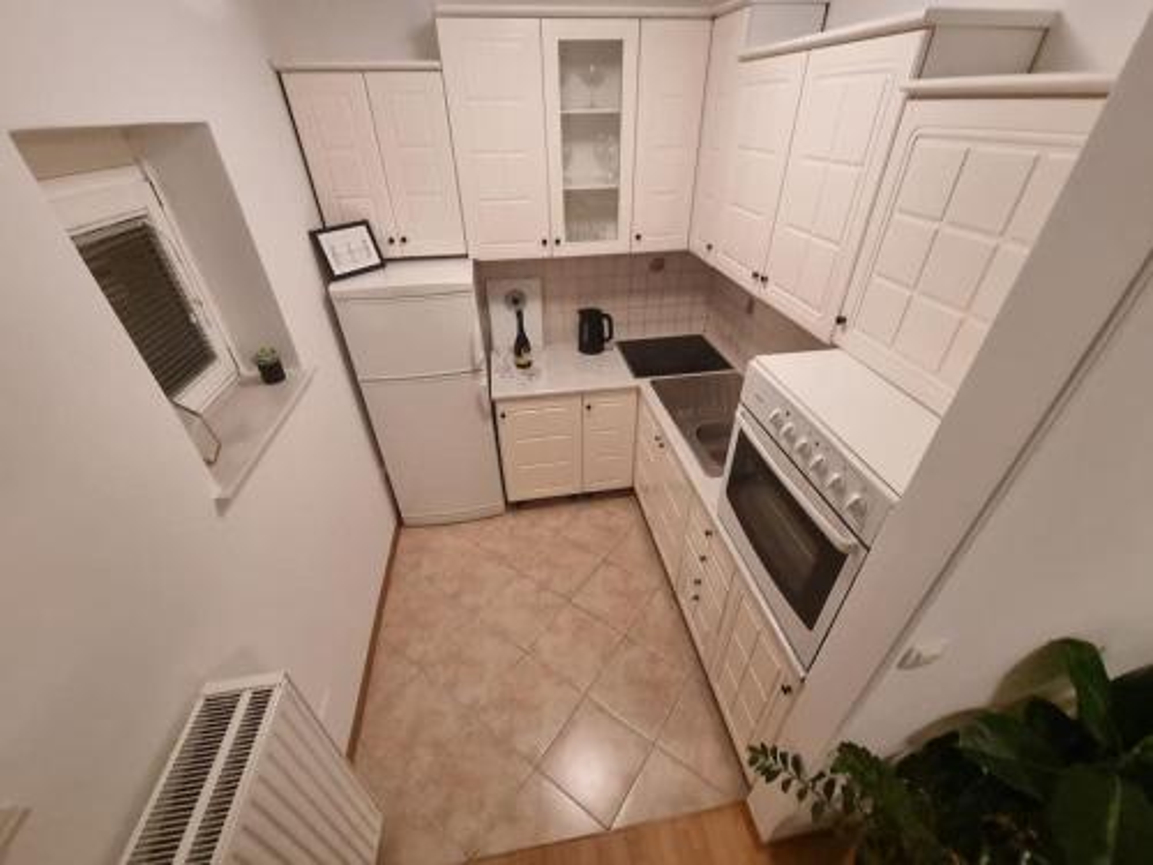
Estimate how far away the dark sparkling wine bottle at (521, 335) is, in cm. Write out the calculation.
Opposite edges: (517, 308), (524, 369)
True size ≈ 31.8 cm
Apparent size = √((524 - 517)² + (369 - 308)²) = 61 px
Focal length ≈ 470 px
Depth = focal length · true size / apparent size = 470 · 31.8 / 61 = 245.0 cm
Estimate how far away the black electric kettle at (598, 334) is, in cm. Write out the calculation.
Opposite edges: (591, 306), (591, 355)
True size ≈ 26.1 cm
Apparent size = 355 - 306 = 49 px
Depth = focal length · true size / apparent size = 470 · 26.1 / 49 = 250.3 cm
